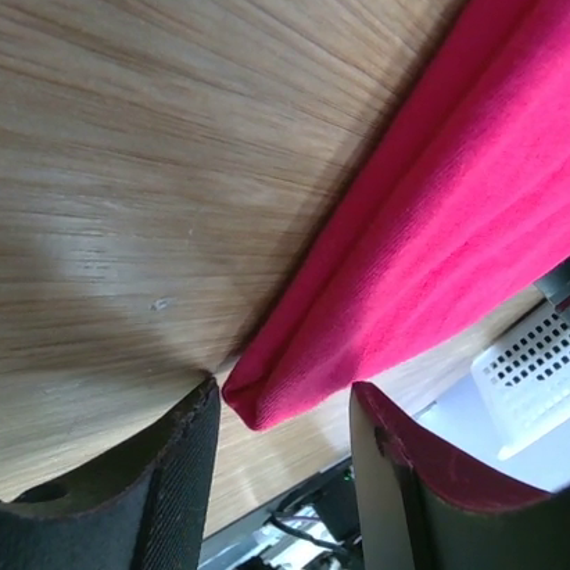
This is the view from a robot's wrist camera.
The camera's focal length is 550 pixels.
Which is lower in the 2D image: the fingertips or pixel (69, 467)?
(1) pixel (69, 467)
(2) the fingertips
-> (1) pixel (69, 467)
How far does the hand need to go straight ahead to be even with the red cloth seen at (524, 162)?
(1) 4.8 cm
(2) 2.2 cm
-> (2) 2.2 cm
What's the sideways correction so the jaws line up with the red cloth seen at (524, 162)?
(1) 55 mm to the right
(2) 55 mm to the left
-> (1) 55 mm to the right
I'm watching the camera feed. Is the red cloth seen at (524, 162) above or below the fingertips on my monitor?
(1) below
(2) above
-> (2) above
